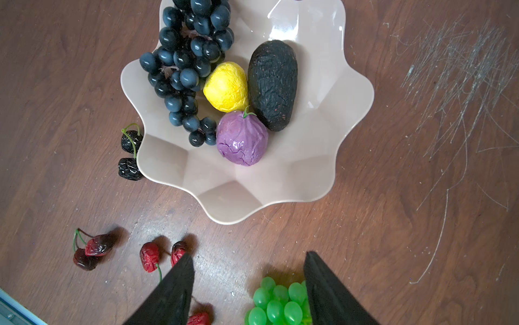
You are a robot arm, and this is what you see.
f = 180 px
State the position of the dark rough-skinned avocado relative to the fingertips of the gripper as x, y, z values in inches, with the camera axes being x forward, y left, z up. (3.8, -1.0, 4.8)
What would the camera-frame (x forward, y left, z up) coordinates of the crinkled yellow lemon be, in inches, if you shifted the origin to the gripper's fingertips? (4.2, 1.0, 4.8)
